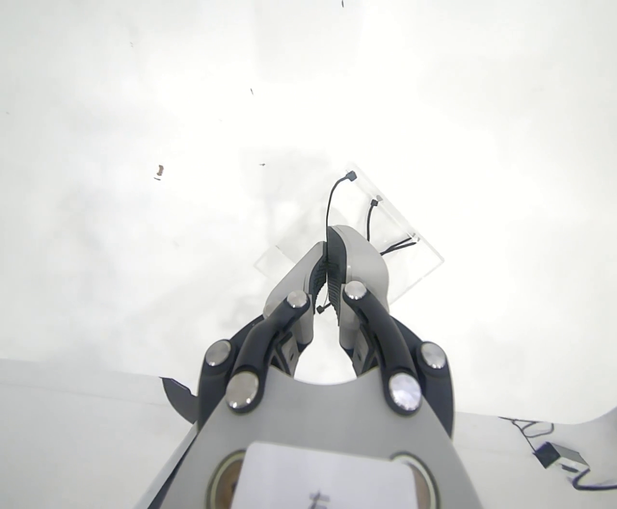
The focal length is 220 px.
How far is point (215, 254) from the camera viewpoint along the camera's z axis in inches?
7.30

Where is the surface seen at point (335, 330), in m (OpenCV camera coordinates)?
(0.008, 0.094, 0.217)

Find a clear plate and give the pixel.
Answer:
(414, 261)

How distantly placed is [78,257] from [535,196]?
386 millimetres

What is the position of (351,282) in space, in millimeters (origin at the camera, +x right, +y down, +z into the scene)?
(10, 18, 88)

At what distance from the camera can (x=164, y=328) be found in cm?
20.9

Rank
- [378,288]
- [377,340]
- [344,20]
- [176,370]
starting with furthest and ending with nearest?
[176,370]
[344,20]
[378,288]
[377,340]

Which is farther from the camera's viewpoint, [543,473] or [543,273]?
[543,473]

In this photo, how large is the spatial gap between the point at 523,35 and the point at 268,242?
0.23m

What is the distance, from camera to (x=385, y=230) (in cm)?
18.3

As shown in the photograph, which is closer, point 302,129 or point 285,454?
point 285,454

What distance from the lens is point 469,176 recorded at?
0.559 feet

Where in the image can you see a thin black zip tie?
(330, 202)

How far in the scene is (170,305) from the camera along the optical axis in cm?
20.1

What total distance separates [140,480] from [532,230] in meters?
2.37

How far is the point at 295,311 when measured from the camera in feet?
0.27

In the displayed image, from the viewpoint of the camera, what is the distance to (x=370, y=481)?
4.2 centimetres

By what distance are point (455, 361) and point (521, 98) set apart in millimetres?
249

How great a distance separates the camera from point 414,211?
0.18 m
